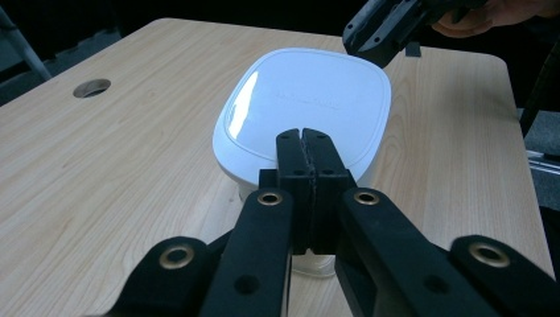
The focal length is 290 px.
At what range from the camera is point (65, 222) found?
24.3 cm

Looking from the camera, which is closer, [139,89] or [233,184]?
[233,184]

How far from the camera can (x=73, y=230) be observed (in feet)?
0.779

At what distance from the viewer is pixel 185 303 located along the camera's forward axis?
4.9cm

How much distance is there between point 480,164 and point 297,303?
208 millimetres

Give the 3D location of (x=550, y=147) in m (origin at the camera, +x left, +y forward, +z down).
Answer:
(-1.076, 1.135, -0.046)

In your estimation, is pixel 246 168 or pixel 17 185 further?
pixel 17 185

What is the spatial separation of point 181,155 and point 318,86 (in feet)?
0.619

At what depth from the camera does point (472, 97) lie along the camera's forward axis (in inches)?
13.16

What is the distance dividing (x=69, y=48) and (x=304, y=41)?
218.5cm

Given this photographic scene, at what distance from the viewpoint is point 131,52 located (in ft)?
1.559

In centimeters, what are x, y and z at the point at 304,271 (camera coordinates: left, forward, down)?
(-1.7, 20.1, 7.9)

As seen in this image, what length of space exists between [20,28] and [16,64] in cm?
36.6

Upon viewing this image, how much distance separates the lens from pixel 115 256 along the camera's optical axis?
0.715ft

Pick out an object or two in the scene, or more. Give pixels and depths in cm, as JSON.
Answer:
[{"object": "lid", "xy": [307, 107], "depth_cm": 14.5}]

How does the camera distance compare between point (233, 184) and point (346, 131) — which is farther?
point (233, 184)

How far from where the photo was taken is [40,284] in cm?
20.6

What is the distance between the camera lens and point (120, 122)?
0.340m
